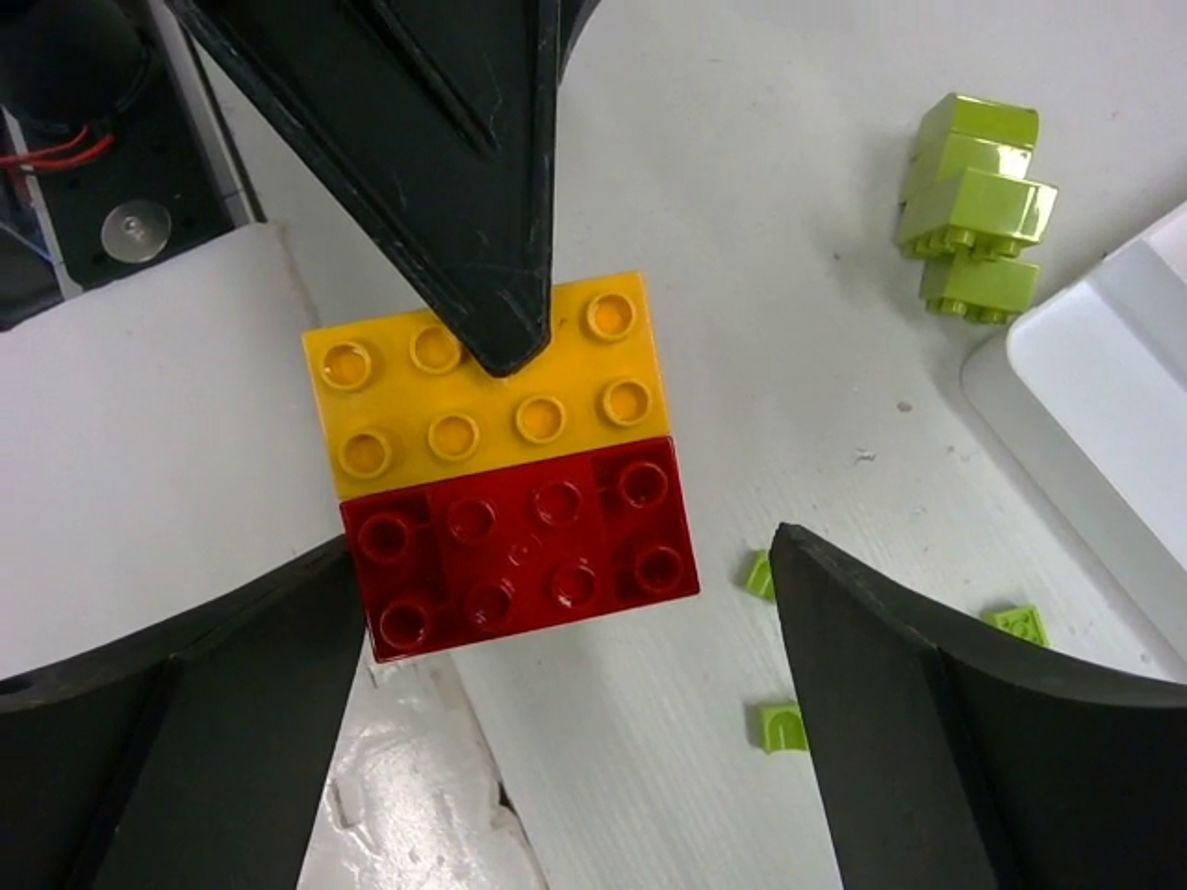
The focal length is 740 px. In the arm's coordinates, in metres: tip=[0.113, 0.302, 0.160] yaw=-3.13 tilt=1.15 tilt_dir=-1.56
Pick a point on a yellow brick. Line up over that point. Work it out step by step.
Yellow brick: at (410, 408)
Going straight down, the gripper lands at: (571, 544)
Gap right in the picture ~ -0.028 m
Gap up in the picture ~ 0.020 m
Picture right, in the arm's axes = (cos(yaw), sin(yaw)) = (cos(-3.13), sin(-3.13)) = (-1.000, -0.012)
Picture up, in the arm's axes = (-sin(yaw), cos(yaw)) = (0.012, -1.000)
Move = gap right * picture right + gap up * picture up = -0.028 * (-1.000, -0.012) + 0.020 * (0.012, -1.000) = (0.028, -0.020) m
New position = tip + move = (0.113, 0.302) + (0.028, -0.020) = (0.141, 0.282) m
Distance to move = sqrt(0.028**2 + (-0.020)**2) = 0.034 m
Lined up before the move (within 0.02 m)? 0.034 >= 0.02, so no
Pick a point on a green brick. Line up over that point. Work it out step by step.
Green brick: at (781, 722)
Going straight down, the gripper lands at: (571, 544)
Gap right in the picture ~ 0.070 m
Gap up in the picture ~ -0.046 m
Picture right, in the arm's axes = (cos(yaw), sin(yaw)) = (cos(-3.13), sin(-3.13)) = (-1.000, -0.012)
Picture up, in the arm's axes = (-sin(yaw), cos(yaw)) = (0.012, -1.000)
Move = gap right * picture right + gap up * picture up = 0.070 * (-1.000, -0.012) + (-0.046) * (0.012, -1.000) = (-0.071, 0.045) m
New position = tip + move = (0.113, 0.302) + (-0.071, 0.045) = (0.042, 0.347) m
Distance to move = sqrt((-0.071)**2 + 0.045**2) = 0.084 m
Lined up before the move (within 0.02 m)? 0.084 >= 0.02, so no
